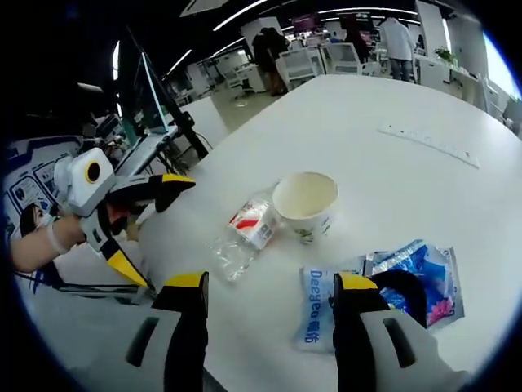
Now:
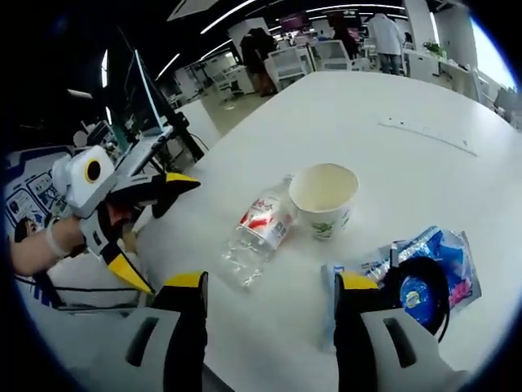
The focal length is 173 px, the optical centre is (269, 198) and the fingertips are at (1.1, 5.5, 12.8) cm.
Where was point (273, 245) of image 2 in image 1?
[258, 245]
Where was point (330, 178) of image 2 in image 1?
[312, 186]
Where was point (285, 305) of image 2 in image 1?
[265, 301]
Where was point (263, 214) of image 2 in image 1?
[251, 216]
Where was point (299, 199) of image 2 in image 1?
[282, 205]
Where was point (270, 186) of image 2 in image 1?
[262, 189]
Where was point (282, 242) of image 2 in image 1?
[268, 243]
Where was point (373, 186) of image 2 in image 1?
[363, 194]
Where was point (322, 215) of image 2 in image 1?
[300, 221]
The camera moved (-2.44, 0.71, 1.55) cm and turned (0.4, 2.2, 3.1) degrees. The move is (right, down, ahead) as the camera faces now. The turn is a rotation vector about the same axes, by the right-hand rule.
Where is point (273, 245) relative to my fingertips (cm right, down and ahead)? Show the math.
Same point in image 1: (258, 245)
Lens distortion: small
With the camera's turn undone = (258, 245) rotated by (-0.4, -2.2, -3.1) degrees = (254, 247)
Parallax in x = 254 − 273 = -19 px
Pixels from centre = 254 − 269 = -15 px
Depth = (focal length × move right − pixels from centre × move ahead) ÷ parallax = (173 × (-2.44) − (-15) × 1.55) ÷ (-19) = (-422.12 − (-23.25)) ÷ (-19) = -398.87 ÷ (-19) = 21.0 cm
Right of the camera = (x − centre x) × depth ÷ focal length = (273 − 269) × 21.0 ÷ 173 = 0.5 cm
Down from the camera = (y − centre y) × depth ÷ focal length = (245 − 198) × 21.0 ÷ 173 = 5.7 cm
Offset = (right, down, depth) − fingertips = (0.5, 5.7, 21.0) − (1.1, 5.5, 12.8) = (-0.6, 0.2, 8.2) cm
Between the fingers? no
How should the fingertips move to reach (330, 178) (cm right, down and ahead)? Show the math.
Same point in image 1: (312, 186)
Lens distortion: too large to triangulate
Estimated depth ≈ 19.3 cm
Right of the camera ≈ 7.2 cm
Down from the camera ≈ -2.4 cm
Offset = (right, down, depth) − fingertips = (7.2, -2.4, 19.3) − (1.1, 5.5, 12.8) = (6.1, -7.9, 6.5) cm
Between the fingers? no
